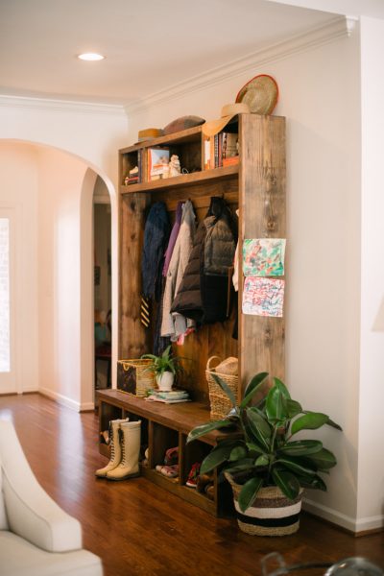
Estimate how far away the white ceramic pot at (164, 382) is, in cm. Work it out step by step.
Opposite edges: (165, 371), (165, 391)
Real size ~ 14.4 cm
Size in pixels = 391 - 371 = 20 px
Focal length ~ 780 px
Depth = focal length * real size / size in pixels = 780 * 14.4 / 20 = 561.6 cm
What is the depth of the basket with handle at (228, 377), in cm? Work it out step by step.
Opposite edges: (216, 356), (218, 419)
Real size ~ 37.7 cm
Size in pixels = sqrt((218 - 216)**2 + (419 - 356)**2) = 63 px
Depth = focal length * real size / size in pixels = 780 * 37.7 / 63 = 466.8 cm
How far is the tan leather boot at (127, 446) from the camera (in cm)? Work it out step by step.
Opposite edges: (125, 422), (123, 479)
Real size ~ 37.7 cm
Size in pixels = sqrt((125 - 123)**2 + (479 - 422)**2) = 57 px
Depth = focal length * real size / size in pixels = 780 * 37.7 / 57 = 515.9 cm
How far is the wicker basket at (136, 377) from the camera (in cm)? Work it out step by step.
Opposite edges: (117, 378), (155, 378)
Real size ~ 27.6 cm
Size in pixels = 155 - 117 = 38 px
Depth = focal length * real size / size in pixels = 780 * 27.6 / 38 = 566.5 cm
